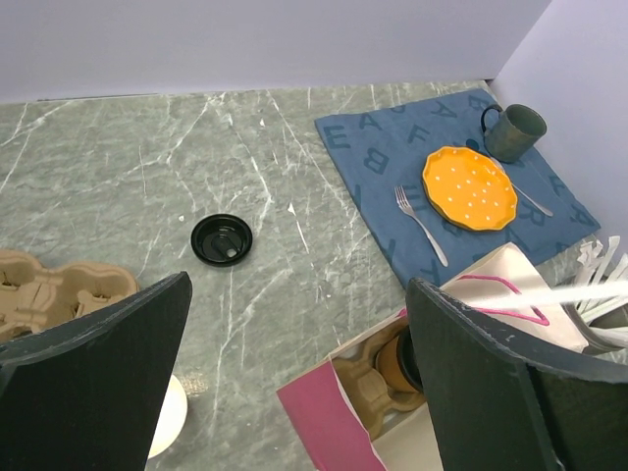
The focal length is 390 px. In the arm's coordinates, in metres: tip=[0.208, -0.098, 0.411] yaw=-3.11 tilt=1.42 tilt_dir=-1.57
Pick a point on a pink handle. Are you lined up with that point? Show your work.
Pink handle: pixel (542, 319)
Going straight down, the gripper lands at: (235, 408)
Gap right in the picture: about 0.251 m
Gap up in the picture: about 0.056 m
Picture right, in the arm's axes = (cos(yaw), sin(yaw)) = (cos(-3.11), sin(-3.11)) = (-1.000, -0.032)
Picture up, in the arm's axes = (-sin(yaw), cos(yaw)) = (0.032, -1.000)
Move = gap right * picture right + gap up * picture up = 0.251 * (-1.000, -0.032) + 0.056 * (0.032, -1.000) = (-0.249, -0.064) m
Goal = tip + move = (0.208, -0.098) + (-0.249, -0.064) = (-0.041, -0.162) m
Distance to move = sqrt((-0.249)^2 + (-0.064)^2) = 0.257 m
Lined up (within 0.02 m)? 0.257 >= 0.02, so no
